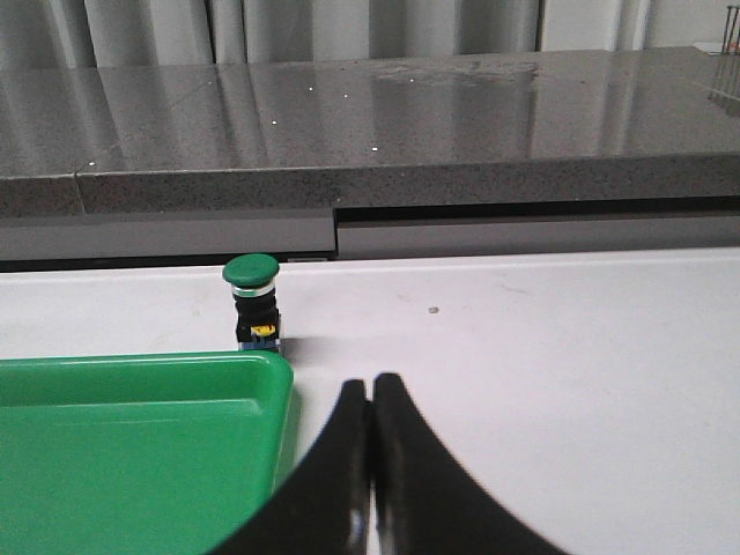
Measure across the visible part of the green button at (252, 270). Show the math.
Real span ~ 3.7 cm
Edge pixels: (223, 270), (278, 270)
Span in the image = 278 - 223 = 55 px
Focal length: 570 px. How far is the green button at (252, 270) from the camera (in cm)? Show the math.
Distance from the camera = focal length * real span / span in the image = 570 * 3.7 / 55 = 38.3 cm
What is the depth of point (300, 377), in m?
0.407
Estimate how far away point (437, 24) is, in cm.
110.0
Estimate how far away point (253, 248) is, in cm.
56.3
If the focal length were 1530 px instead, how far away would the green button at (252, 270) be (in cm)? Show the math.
Distance from the camera = focal length * real span / span in the image = 1530 * 3.7 / 55 = 102.9 cm
